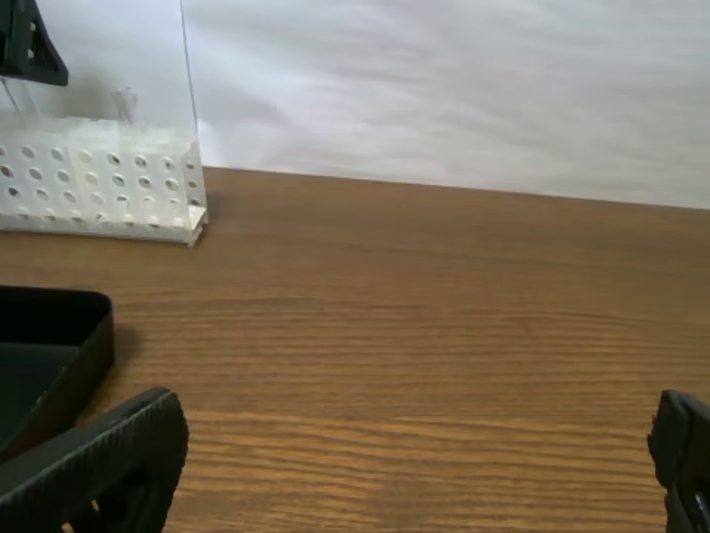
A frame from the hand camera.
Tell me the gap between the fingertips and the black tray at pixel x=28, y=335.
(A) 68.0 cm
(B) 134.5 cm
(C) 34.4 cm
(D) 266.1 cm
C
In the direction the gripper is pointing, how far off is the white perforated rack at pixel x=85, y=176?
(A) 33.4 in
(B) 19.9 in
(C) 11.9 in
C
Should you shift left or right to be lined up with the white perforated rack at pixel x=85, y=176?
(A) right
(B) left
B
